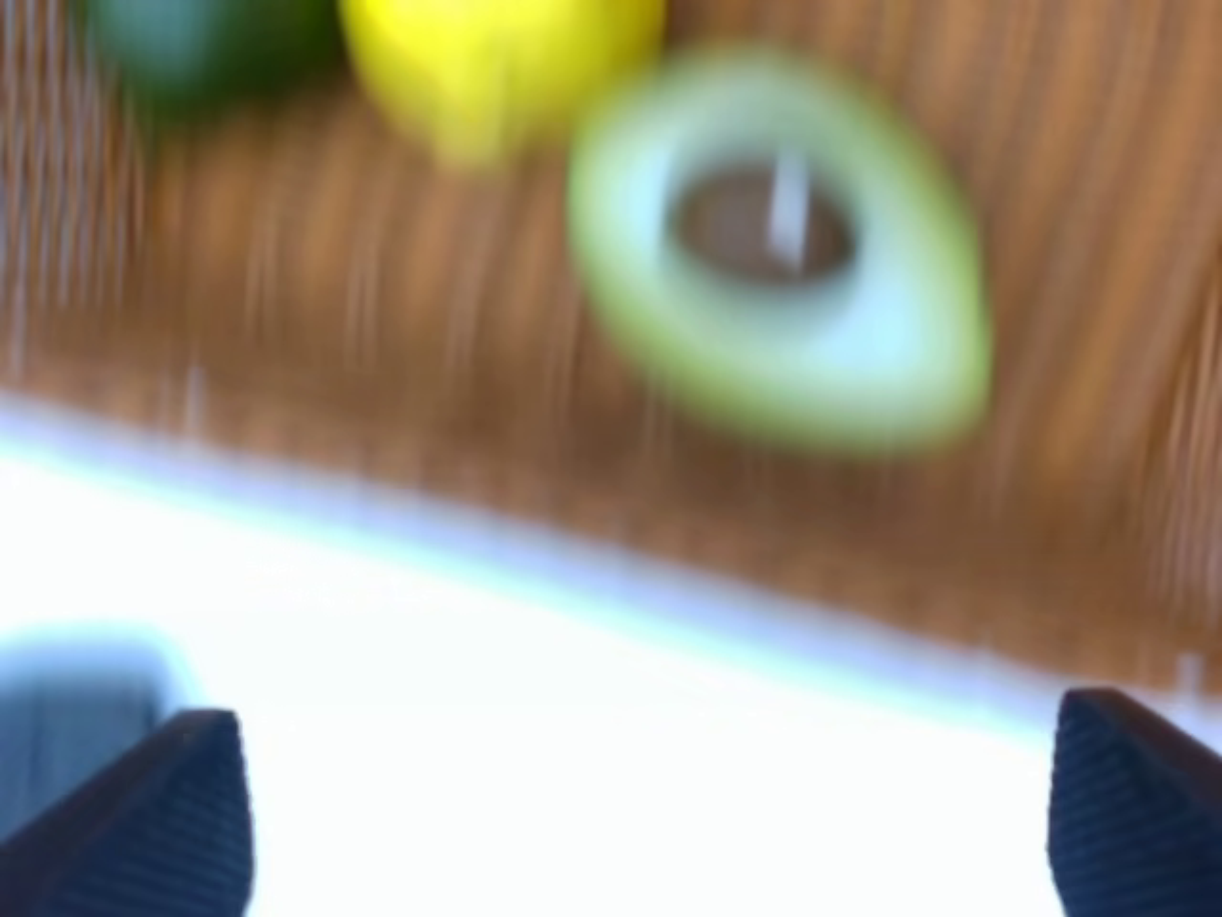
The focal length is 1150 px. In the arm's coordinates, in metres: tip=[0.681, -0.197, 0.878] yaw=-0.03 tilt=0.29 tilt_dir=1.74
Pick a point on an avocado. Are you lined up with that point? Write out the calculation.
Avocado: at (783, 251)
Spot straight below the gripper: (664, 529)
Gap right in the image ≈ 0.025 m
Gap up in the image ≈ 0.062 m
Image right, in the arm's axes = (cos(yaw), sin(yaw)) = (cos(-0.03), sin(-0.03)) = (1.000, -0.030)
Image up, in the arm's axes = (-sin(yaw), cos(yaw)) = (0.030, 1.000)
Move = gap right * image right + gap up * image up = 0.025 * (1.000, -0.030) + 0.062 * (0.030, 1.000) = (0.027, 0.061) m
New position = tip + move = (0.681, -0.197) + (0.027, 0.061) = (0.708, -0.136) m
Length of the move = sqrt(0.027^2 + 0.061^2) = 0.067 m
Lined up (within 0.02 m)? 0.067 >= 0.02, so no
